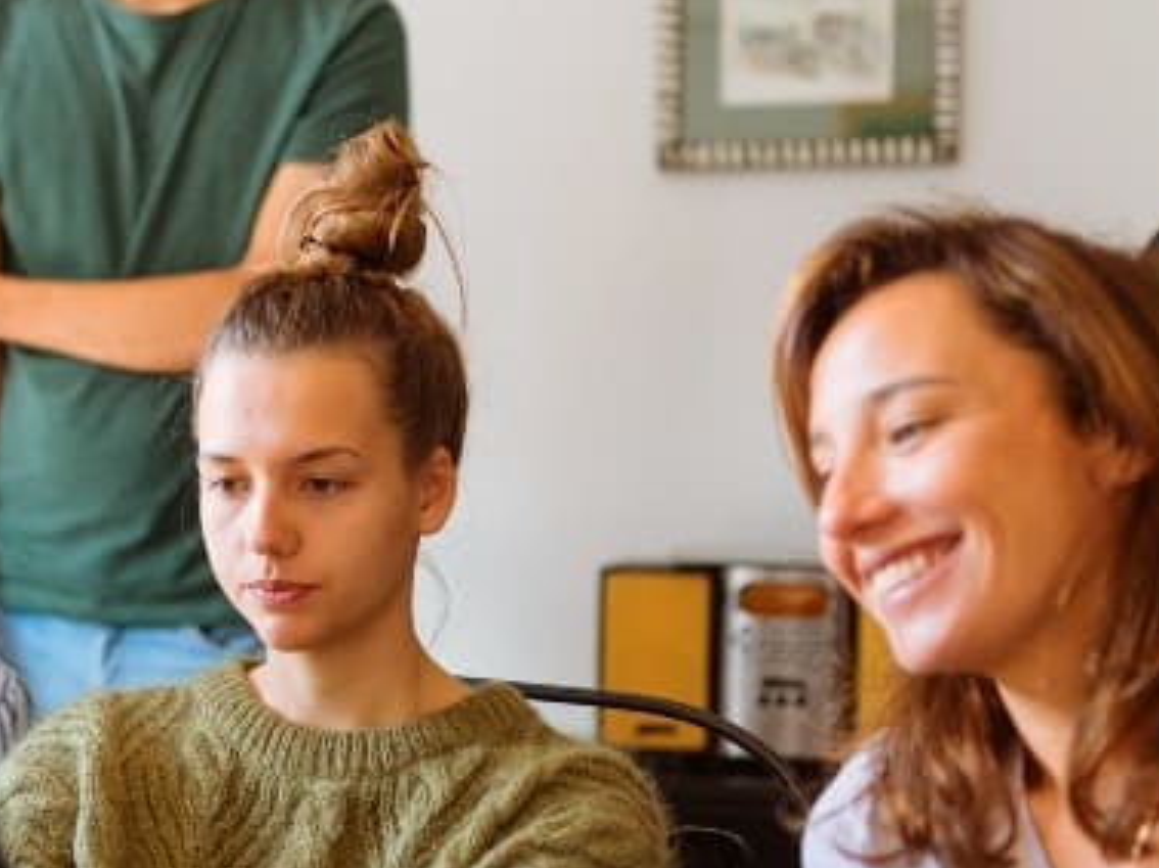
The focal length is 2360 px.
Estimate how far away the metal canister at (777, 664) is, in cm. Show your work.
Edge pixels: (790, 565), (790, 761)
Actual size ~ 22.9 cm
Size in pixels = 761 - 565 = 196 px
Depth = focal length * actual size / size in pixels = 2360 * 22.9 / 196 = 275.7 cm
